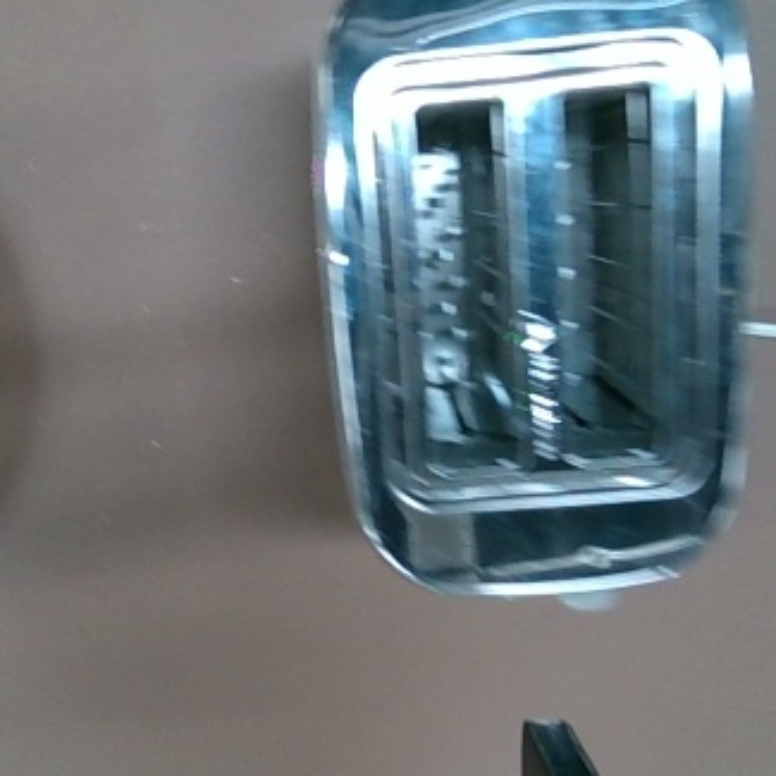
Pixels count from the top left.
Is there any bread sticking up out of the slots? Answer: No, there isn't.
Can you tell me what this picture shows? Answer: It is a slightly blurry view from above of a shiny metal two-slot toaster on a plain brownish surface, with a dark pointed tip at the bottom edge.
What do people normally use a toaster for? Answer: It is used to brown slices of bread with heat.
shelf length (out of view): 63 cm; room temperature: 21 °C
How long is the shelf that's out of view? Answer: 63 cm
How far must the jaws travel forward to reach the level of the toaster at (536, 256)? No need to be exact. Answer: 19cm along the approach axis.
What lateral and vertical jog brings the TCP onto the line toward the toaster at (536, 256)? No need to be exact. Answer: Correction is 10cm right and 9cm up.
